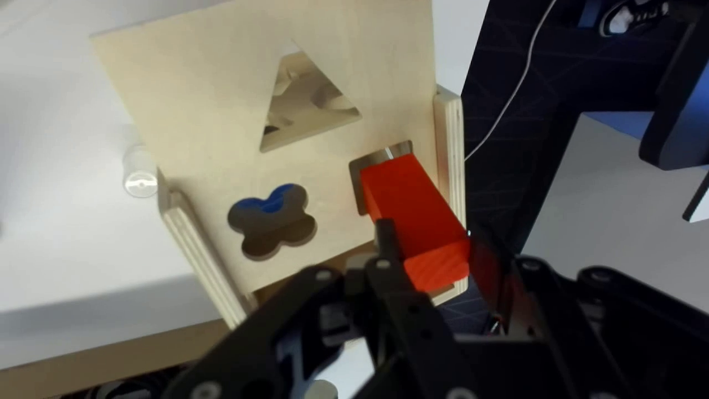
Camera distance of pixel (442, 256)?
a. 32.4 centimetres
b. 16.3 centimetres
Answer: b
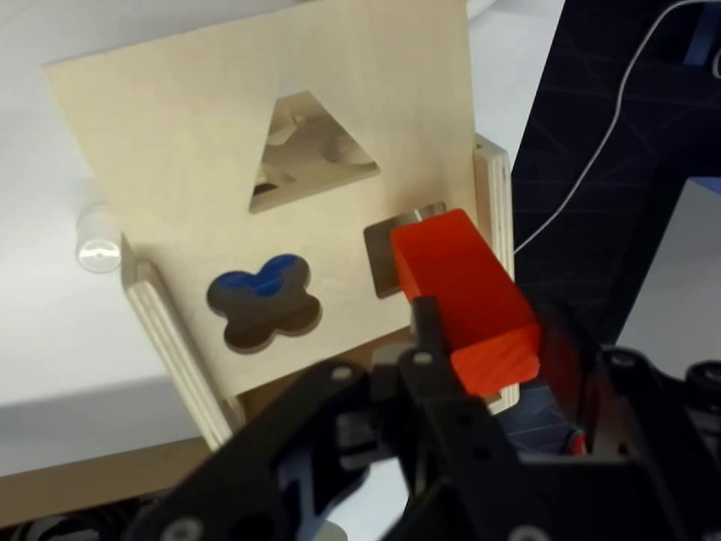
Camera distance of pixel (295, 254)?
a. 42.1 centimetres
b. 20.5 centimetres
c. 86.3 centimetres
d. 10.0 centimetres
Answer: b
